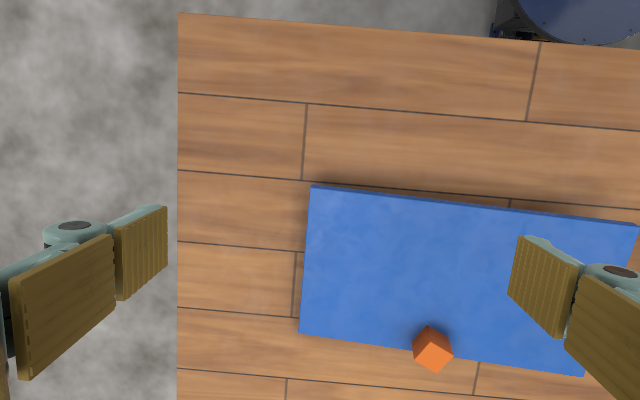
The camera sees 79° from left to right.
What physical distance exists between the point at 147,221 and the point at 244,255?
0.48 m

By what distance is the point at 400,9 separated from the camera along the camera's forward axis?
1275mm

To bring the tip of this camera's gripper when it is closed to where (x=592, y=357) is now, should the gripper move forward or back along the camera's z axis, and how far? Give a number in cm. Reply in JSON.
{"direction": "back", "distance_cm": 6.1}

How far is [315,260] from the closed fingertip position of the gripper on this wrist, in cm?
41.2

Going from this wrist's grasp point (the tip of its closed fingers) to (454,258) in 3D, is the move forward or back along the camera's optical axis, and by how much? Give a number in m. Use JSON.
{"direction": "forward", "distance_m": 0.376}

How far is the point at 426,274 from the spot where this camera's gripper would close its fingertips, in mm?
428

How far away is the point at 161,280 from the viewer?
1505 millimetres

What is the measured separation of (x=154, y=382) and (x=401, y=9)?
1.72 meters

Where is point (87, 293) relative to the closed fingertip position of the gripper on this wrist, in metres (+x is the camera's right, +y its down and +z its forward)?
(-0.092, 0.007, -0.062)

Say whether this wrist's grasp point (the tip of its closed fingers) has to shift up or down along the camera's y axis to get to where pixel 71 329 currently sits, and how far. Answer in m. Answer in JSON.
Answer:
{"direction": "down", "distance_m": 0.018}

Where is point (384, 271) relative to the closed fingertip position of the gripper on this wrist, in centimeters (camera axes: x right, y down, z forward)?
(9.0, 8.5, 39.7)

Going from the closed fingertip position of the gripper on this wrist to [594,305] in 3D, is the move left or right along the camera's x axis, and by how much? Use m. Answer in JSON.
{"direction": "right", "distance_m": 0.088}

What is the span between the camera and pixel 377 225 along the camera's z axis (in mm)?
573

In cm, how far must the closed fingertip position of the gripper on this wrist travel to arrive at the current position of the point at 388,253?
40.2

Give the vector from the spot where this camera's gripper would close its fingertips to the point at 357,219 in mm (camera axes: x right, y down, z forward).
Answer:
(46, 3, 376)

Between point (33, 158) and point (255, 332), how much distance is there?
1260 mm

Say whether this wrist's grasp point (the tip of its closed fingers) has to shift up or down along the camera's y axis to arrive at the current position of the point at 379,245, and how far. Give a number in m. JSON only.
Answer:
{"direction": "down", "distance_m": 0.043}

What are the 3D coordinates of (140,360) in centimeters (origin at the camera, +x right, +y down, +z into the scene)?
(-73.7, 65.9, 158.2)

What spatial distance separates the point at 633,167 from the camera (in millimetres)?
595

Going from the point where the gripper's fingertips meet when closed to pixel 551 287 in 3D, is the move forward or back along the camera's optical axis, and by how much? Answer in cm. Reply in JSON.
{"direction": "back", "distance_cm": 3.6}
